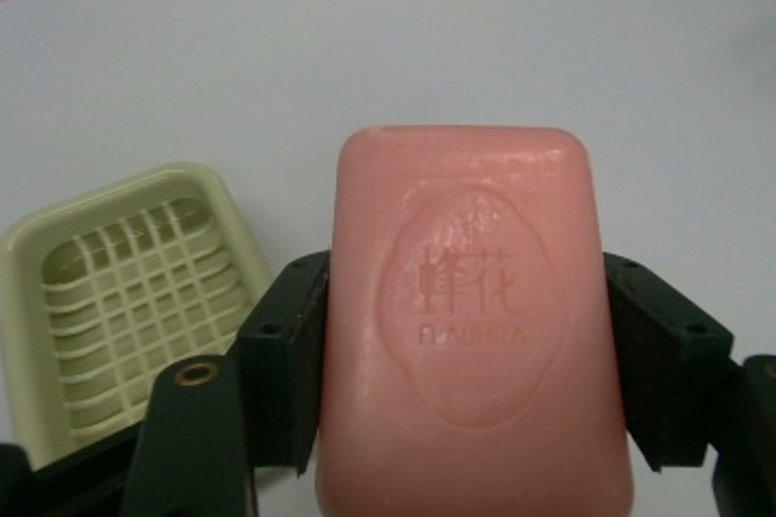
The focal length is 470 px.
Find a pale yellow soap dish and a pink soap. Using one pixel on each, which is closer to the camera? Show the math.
Pale yellow soap dish: pixel (128, 268), depth ≈ 18.5 cm
Pink soap: pixel (475, 427), depth ≈ 7.4 cm
Depths: 7.4 < 18.5
Closer: pink soap
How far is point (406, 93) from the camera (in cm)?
25.8
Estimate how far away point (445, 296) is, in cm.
8.0
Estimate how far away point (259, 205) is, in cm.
22.0
